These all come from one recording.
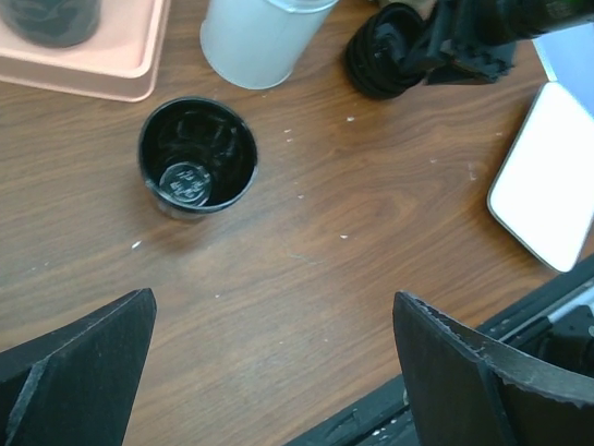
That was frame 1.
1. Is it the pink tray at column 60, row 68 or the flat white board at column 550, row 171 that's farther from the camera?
flat white board
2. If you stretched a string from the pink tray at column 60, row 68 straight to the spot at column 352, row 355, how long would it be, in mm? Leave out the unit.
386
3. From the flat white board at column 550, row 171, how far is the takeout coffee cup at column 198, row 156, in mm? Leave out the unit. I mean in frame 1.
462
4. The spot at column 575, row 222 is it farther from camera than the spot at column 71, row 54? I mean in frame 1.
yes
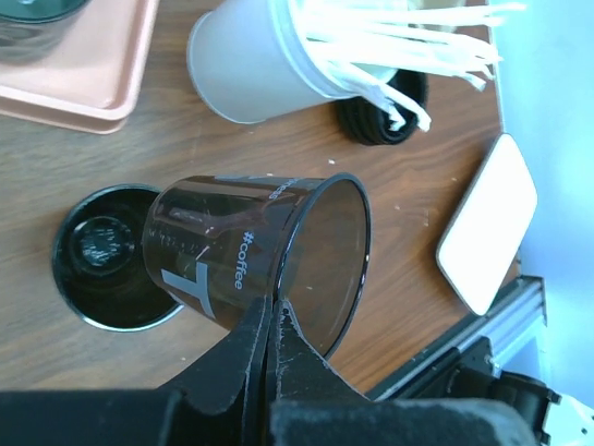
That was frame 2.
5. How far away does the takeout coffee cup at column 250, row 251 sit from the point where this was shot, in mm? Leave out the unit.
156
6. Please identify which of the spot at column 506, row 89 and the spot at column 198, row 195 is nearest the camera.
spot at column 198, row 195
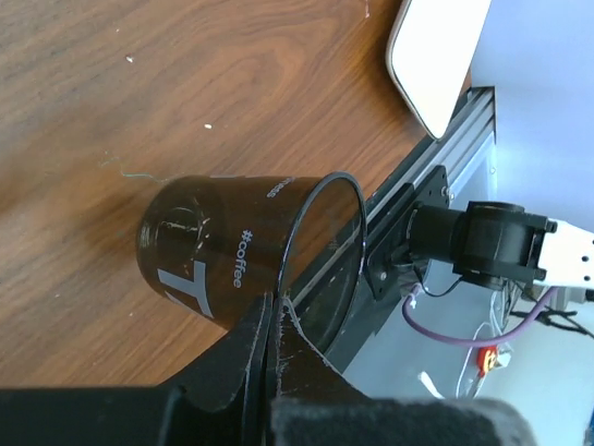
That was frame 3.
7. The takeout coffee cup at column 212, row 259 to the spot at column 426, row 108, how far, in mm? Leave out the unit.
358
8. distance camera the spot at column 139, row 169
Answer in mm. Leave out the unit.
254
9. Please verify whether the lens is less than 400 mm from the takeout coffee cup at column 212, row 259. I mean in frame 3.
yes
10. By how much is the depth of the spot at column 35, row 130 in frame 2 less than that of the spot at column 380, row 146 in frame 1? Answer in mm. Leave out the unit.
202
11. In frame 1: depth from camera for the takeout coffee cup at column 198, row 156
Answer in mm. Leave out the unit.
390
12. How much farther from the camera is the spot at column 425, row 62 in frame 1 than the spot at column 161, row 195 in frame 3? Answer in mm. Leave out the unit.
209
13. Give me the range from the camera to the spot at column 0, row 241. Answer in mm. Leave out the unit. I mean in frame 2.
296
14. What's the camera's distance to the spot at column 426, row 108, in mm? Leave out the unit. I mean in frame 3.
453
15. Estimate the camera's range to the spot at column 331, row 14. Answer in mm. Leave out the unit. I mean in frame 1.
521
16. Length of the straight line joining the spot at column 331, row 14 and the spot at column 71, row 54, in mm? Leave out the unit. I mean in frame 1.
300
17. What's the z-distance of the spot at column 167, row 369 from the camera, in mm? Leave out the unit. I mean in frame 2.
372
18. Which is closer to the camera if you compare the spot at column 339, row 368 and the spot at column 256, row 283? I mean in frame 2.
spot at column 256, row 283
